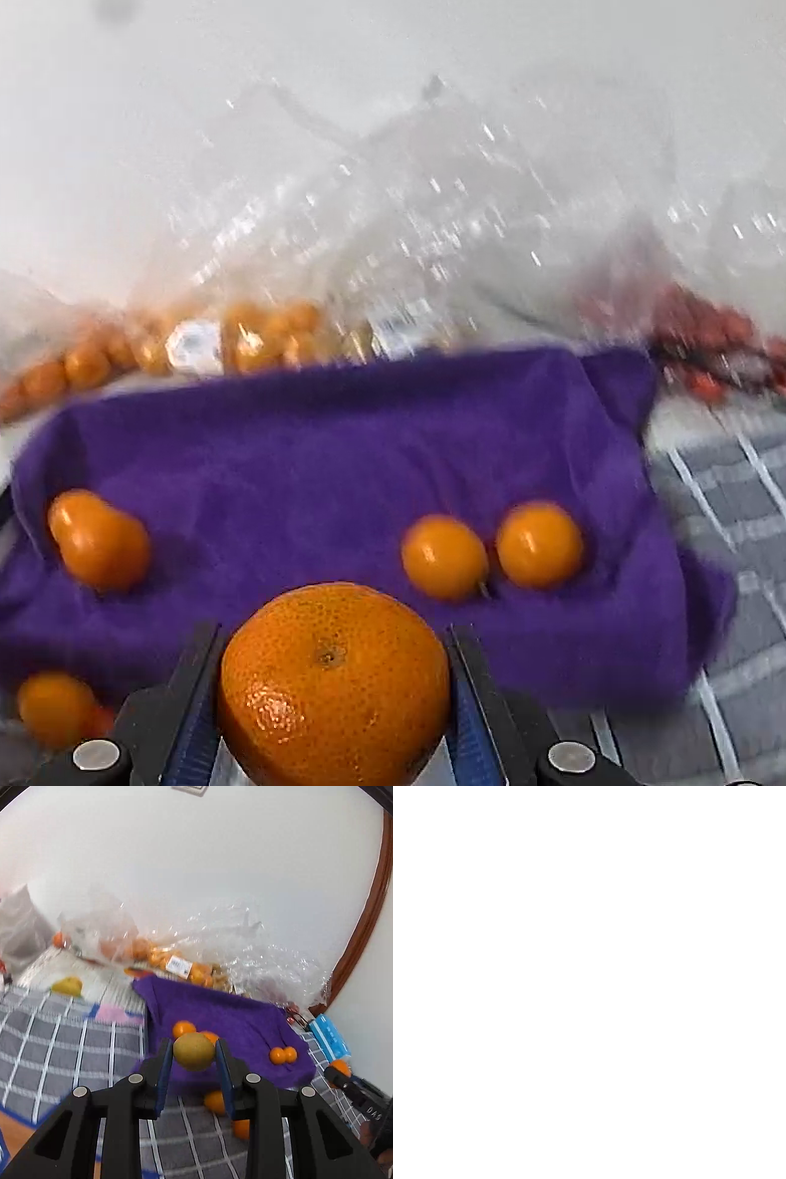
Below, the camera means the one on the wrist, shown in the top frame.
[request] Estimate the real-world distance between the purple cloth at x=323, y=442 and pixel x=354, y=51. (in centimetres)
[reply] About 31.2 centimetres.
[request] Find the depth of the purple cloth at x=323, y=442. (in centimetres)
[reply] About 35.3 centimetres.
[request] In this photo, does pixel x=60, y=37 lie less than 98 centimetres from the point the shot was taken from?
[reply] Yes.
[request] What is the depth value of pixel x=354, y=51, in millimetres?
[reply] About 436 millimetres.
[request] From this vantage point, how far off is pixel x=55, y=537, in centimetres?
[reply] About 27.6 centimetres.
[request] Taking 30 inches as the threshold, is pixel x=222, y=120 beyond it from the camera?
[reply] No.
